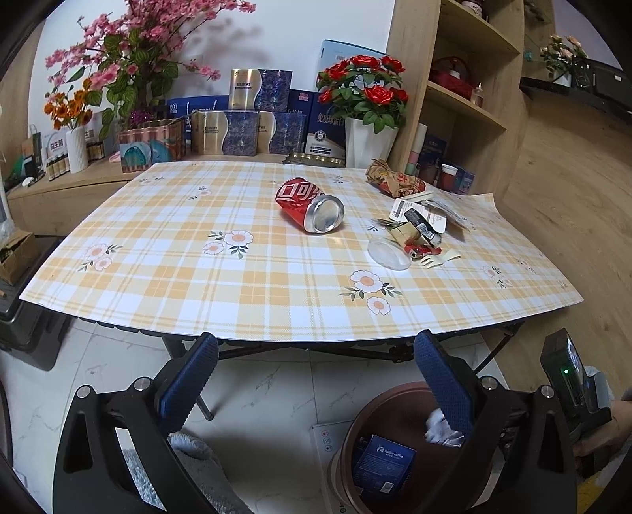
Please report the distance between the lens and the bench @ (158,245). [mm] 267 mm
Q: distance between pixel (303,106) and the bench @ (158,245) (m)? 0.771 m
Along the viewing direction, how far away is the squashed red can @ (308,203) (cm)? 32.0 cm
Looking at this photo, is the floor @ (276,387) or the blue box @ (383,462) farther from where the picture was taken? The floor
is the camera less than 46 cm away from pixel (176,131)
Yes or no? No
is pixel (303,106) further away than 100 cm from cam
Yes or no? No
